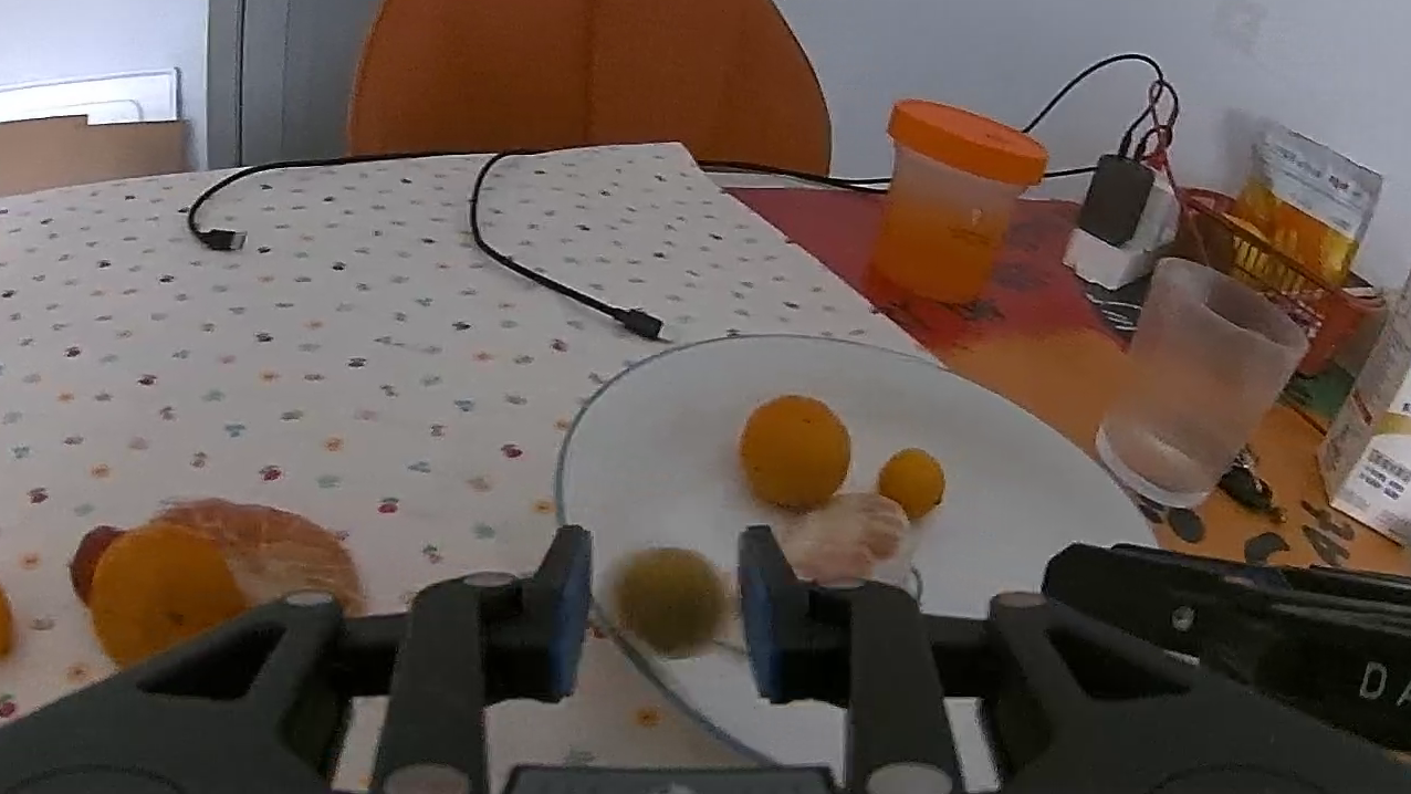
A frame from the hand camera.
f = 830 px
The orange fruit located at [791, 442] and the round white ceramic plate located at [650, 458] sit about 4.9 centimeters from each other.
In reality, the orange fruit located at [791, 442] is 4.0 centimeters wide.
